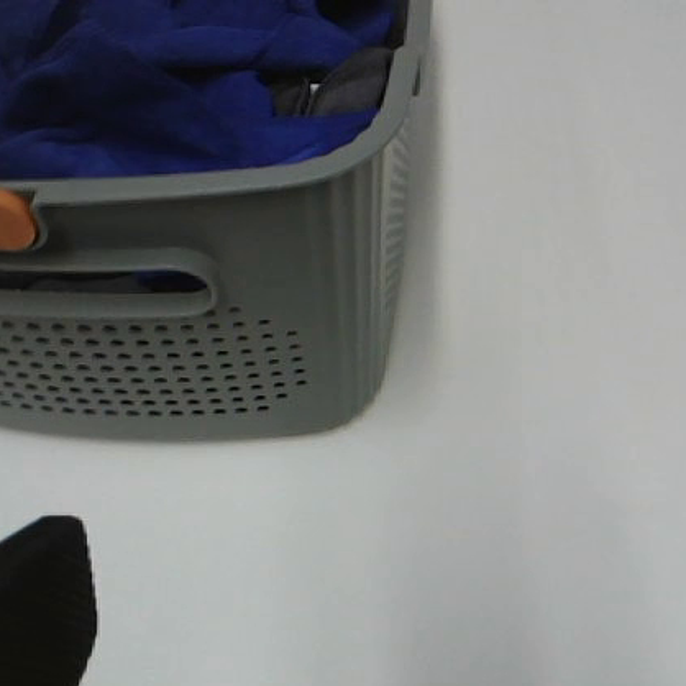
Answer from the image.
Seen from the gripper's frame, the fingertips reach the deep royal-blue soft towel @ <140, 84> by moving 128 mm to the left, 56 mm up and 317 mm forward.
The forward offset of the grey perforated plastic basket @ <156, 363> from the gripper's fingertips along the gripper's pointing direction is 226 mm.
With respect to the fingers, the grey perforated plastic basket @ <156, 363> is located on the left.
